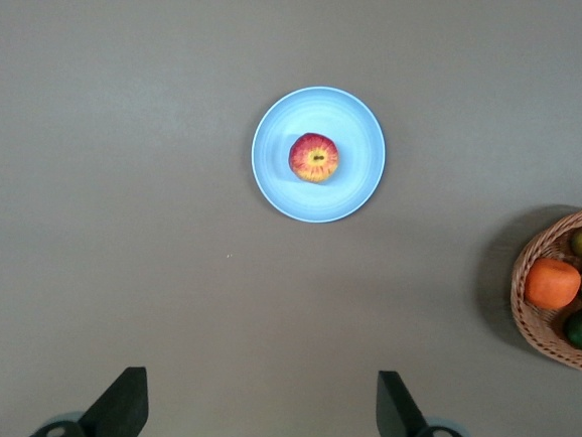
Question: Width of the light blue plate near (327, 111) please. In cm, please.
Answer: 19.9 centimeters

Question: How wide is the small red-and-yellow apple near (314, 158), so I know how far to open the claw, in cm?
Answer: 6.7 centimeters

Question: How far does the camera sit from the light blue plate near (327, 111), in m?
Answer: 0.586 meters

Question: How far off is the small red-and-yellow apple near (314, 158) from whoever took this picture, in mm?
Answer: 542 millimeters

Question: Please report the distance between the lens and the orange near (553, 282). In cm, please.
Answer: 55.6 centimeters

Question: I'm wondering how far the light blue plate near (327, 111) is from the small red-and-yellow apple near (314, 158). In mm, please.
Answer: 95 millimeters

